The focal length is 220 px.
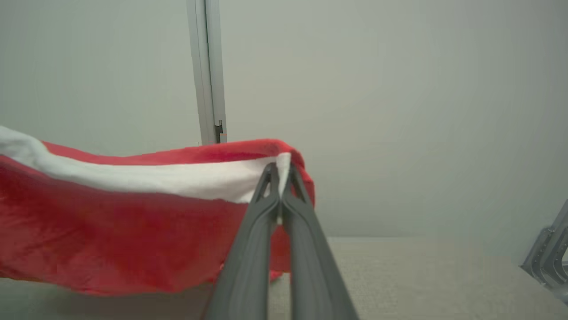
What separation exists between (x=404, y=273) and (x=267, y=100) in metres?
0.453

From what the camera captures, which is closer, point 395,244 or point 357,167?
point 395,244

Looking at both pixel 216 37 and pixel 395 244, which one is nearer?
pixel 395 244

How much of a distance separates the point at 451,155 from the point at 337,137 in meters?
0.321

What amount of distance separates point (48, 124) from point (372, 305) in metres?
0.879

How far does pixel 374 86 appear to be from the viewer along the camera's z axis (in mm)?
537

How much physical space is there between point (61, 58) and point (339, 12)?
27.49 inches

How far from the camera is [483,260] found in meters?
0.339

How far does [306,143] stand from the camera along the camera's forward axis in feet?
1.937

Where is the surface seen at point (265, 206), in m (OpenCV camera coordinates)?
(-0.007, 0.017, 0.077)

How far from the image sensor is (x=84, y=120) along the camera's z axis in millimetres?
575

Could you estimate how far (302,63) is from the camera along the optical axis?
52.6 centimetres

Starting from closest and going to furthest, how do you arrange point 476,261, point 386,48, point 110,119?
point 476,261
point 386,48
point 110,119

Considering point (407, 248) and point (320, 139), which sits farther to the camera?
point (320, 139)

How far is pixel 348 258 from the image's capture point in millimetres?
335

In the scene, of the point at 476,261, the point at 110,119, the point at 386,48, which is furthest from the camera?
the point at 110,119

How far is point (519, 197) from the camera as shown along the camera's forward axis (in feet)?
2.011

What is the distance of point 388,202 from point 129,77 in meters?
0.782

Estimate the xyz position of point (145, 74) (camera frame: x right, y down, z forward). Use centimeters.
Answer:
(-34.7, -20.8, 53.6)

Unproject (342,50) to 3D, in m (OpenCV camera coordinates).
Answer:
(0.139, -0.253, 0.512)

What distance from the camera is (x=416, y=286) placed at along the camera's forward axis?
0.287m

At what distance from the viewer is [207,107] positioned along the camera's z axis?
0.563 m

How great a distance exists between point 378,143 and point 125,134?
0.690m
